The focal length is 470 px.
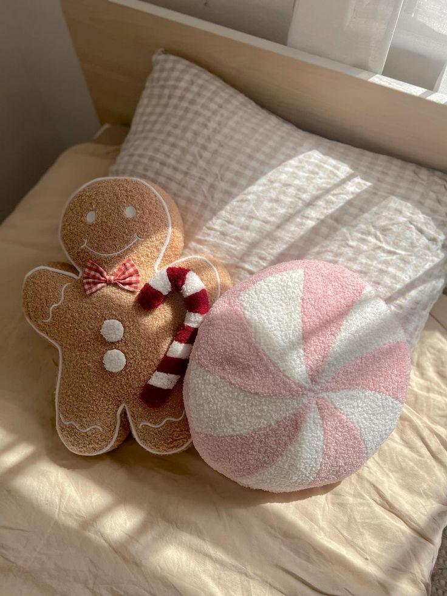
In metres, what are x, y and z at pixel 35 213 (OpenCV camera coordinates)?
(-0.52, -0.23, 1.29)

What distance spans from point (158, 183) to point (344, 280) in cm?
49

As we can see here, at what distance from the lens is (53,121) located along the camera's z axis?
192cm

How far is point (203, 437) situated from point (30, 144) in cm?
155

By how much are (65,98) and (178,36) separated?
0.82 metres

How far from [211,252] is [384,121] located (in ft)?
1.62

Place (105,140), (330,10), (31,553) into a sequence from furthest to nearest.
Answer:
(105,140)
(330,10)
(31,553)

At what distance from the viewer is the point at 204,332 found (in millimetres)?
811

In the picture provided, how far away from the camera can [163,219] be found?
0.94m

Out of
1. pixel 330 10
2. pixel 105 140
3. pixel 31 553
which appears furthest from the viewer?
pixel 105 140

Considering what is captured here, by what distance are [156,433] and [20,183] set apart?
1.40m

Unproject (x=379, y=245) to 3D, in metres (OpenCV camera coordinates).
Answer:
(0.32, -0.11, 0.96)

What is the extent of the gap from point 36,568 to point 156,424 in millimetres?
308

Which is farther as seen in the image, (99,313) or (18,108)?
(18,108)

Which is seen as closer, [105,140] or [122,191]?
[122,191]

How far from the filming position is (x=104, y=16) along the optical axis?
122 centimetres

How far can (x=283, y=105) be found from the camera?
1156 millimetres

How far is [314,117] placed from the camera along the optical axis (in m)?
1.15

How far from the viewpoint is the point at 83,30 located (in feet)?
4.22

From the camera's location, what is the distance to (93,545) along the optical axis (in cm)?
82

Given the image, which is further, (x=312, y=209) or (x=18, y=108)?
(x=18, y=108)

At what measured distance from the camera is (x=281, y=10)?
109 centimetres

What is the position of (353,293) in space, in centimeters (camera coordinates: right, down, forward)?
(23, -1, 82)
